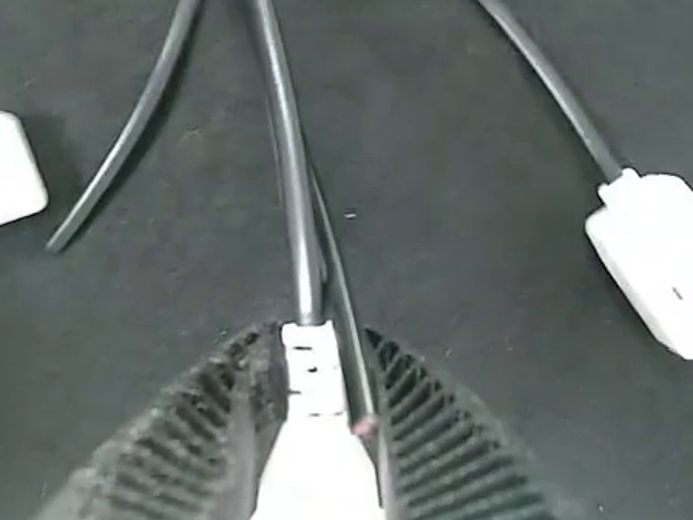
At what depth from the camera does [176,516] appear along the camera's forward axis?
0.285ft

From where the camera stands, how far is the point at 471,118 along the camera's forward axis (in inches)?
8.28

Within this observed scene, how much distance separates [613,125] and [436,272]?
70 mm

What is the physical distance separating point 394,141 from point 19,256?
0.383ft

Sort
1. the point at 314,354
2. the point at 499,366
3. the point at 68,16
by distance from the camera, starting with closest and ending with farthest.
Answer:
the point at 314,354 → the point at 68,16 → the point at 499,366

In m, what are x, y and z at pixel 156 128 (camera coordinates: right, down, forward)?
(-0.056, -0.039, 0.206)

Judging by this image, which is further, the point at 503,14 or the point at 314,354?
the point at 503,14

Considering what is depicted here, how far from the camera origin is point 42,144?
20.5 centimetres

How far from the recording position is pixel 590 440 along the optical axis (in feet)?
0.753

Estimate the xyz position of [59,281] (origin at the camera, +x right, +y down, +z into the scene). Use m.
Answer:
(-0.086, 0.006, 0.212)

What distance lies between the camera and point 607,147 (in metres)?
0.213

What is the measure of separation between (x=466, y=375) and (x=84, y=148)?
135 millimetres

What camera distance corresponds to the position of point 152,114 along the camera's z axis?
20.5 cm

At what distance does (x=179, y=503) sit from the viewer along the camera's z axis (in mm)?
89

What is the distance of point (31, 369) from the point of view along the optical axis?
0.709ft

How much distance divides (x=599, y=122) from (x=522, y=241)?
43 millimetres

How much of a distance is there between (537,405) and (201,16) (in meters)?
0.158

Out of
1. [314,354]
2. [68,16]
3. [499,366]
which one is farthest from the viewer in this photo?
[499,366]

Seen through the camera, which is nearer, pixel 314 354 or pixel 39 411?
pixel 314 354

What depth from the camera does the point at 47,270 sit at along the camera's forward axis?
0.211 m

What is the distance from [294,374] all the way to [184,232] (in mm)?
102

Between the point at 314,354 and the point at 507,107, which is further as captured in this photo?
the point at 507,107

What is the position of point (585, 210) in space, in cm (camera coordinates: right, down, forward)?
(7.4, -1.5, 21.7)
